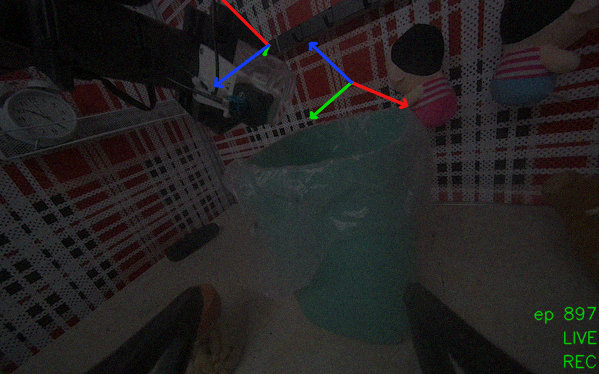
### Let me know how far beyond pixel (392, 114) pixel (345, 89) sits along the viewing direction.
About 25.4 cm.

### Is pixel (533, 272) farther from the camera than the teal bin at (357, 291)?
Yes.

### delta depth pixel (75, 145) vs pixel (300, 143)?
That's about 16.4 cm.

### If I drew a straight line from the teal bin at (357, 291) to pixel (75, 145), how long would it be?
Best guess: 78.0 cm.

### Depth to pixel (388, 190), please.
It's roughly 18.7 cm from the lens.

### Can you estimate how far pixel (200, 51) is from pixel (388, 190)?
22.5 cm or so.

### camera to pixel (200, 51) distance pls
21.3 cm.

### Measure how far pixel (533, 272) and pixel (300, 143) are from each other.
That's roughly 41.0 cm.

